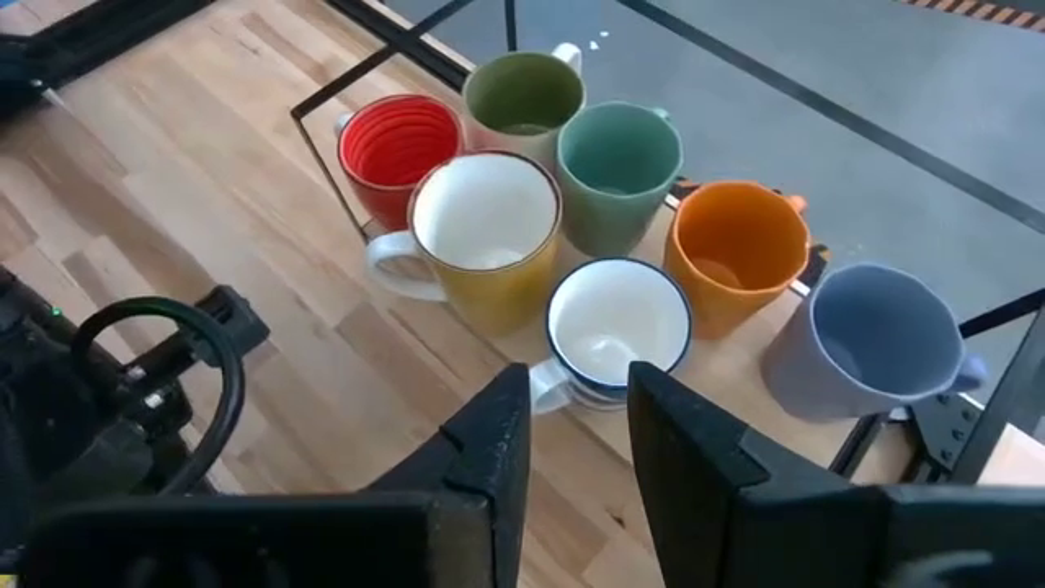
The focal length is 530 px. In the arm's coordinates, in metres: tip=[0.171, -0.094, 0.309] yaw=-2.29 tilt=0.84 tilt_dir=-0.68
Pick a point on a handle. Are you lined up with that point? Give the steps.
Handle: at (549, 376)
Going straight down, the gripper lands at: (561, 518)
Error right in the image ≈ -0.007 m
Error up in the image ≈ 0.064 m
Image right, in the arm's axes = (cos(yaw), sin(yaw)) = (cos(-2.29), sin(-2.29)) = (-0.659, -0.752)
Image up, in the arm's axes = (-sin(yaw), cos(yaw)) = (0.752, -0.659)
Move = error right × image right + error up × image up = -0.007 × (-0.659, -0.752) + 0.064 × (0.752, -0.659) = (0.053, -0.037) m
Target = tip + move = (0.171, -0.094) + (0.053, -0.037) = (0.224, -0.131) m
Length of the move = √(0.053² + (-0.037)²) = 0.065 m
Lined up (within 0.02 m)? 0.065 ≥ 0.02, so no
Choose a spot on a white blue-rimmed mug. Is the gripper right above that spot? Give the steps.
White blue-rimmed mug: at (618, 319)
Going straight down, the gripper lands at: (561, 518)
Error right in the image ≈ 0.041 m
Error up in the image ≈ 0.122 m
Image right, in the arm's axes = (cos(yaw), sin(yaw)) = (cos(-2.29), sin(-2.29)) = (-0.659, -0.752)
Image up, in the arm's axes = (-sin(yaw), cos(yaw)) = (0.752, -0.659)
Move = error right × image right + error up × image up = 0.041 × (-0.659, -0.752) + 0.122 × (0.752, -0.659) = (0.065, -0.111) m
Target = tip + move = (0.171, -0.094) + (0.065, -0.111) = (0.236, -0.205) m
Length of the move = √(0.065² + (-0.111)²) = 0.129 m
Lined up (within 0.02 m)? 0.129 ≥ 0.02, so no
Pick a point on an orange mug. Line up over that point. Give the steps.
Orange mug: at (738, 236)
Going straight down, the gripper lands at: (561, 518)
Error right in the image ≈ 0.134 m
Error up in the image ≈ 0.187 m
Image right, in the arm's axes = (cos(yaw), sin(yaw)) = (cos(-2.29), sin(-2.29)) = (-0.659, -0.752)
Image up, in the arm's axes = (-sin(yaw), cos(yaw)) = (0.752, -0.659)
Move = error right × image right + error up × image up = 0.134 × (-0.659, -0.752) + 0.187 × (0.752, -0.659) = (0.052, -0.224) m
Target = tip + move = (0.171, -0.094) + (0.052, -0.224) = (0.223, -0.318) m
Length of the move = √(0.052² + (-0.224)²) = 0.230 m
Lined up to begin with (within 0.02 m)? 0.230 ≥ 0.02, so no
